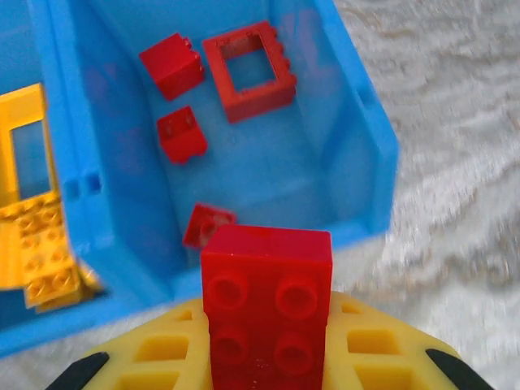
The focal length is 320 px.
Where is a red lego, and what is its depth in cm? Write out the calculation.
Pixel: (246, 103)
Endpoints: (238, 30), (266, 111)
Apparent size = sqrt((266 - 238)^2 + (111 - 30)^2) = 86 px
Real size ≈ 7.0 cm
Distance from the camera = focal length * real size / apparent size = 320 * 7.0 / 86 = 26.0 cm
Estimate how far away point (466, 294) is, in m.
0.237
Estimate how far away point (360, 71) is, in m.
0.160
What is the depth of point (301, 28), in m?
0.207
